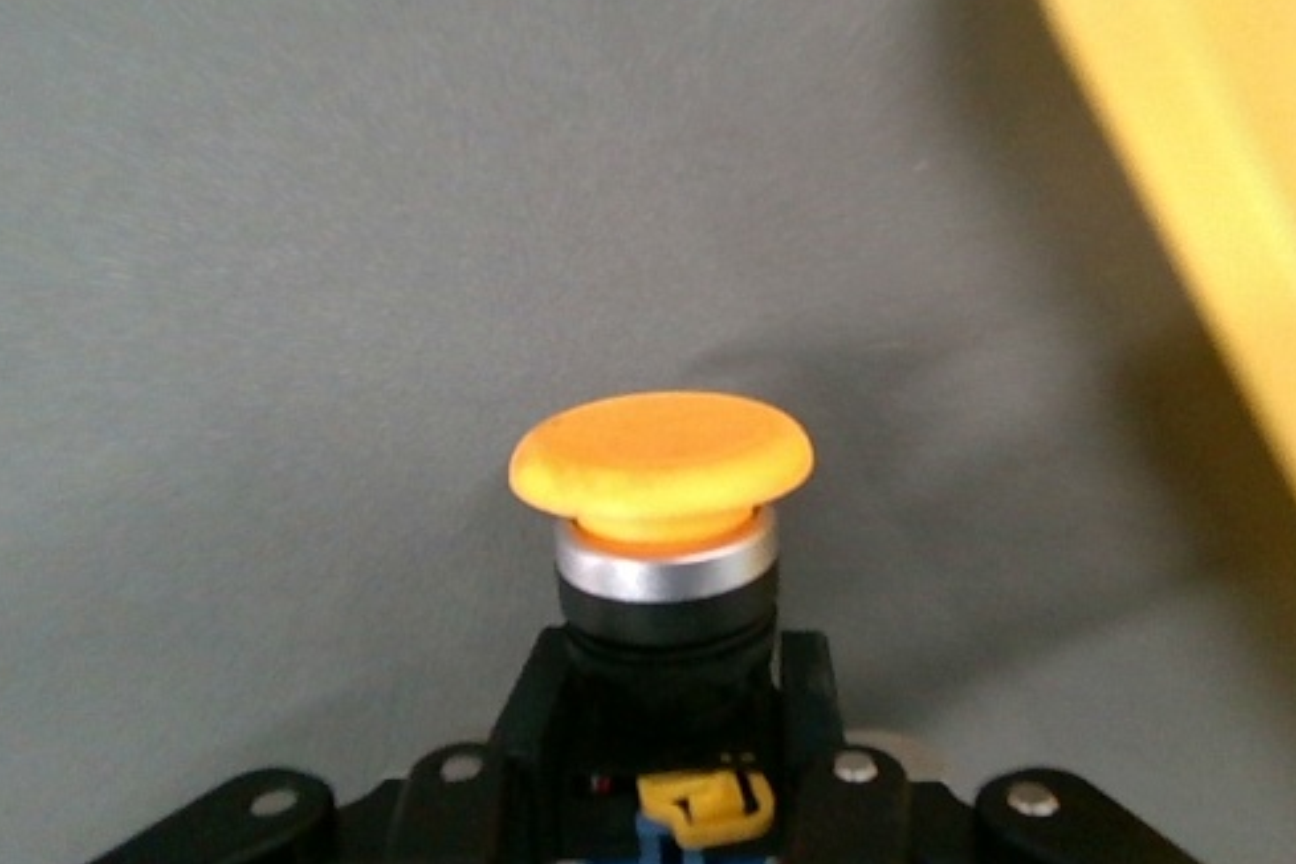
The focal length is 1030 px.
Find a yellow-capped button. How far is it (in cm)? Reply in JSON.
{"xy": [711, 809], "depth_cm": 11.8}
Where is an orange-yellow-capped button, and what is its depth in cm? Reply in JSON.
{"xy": [658, 473], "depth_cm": 12.2}
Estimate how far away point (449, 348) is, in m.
0.168
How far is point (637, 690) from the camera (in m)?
0.124
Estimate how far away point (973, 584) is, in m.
0.180
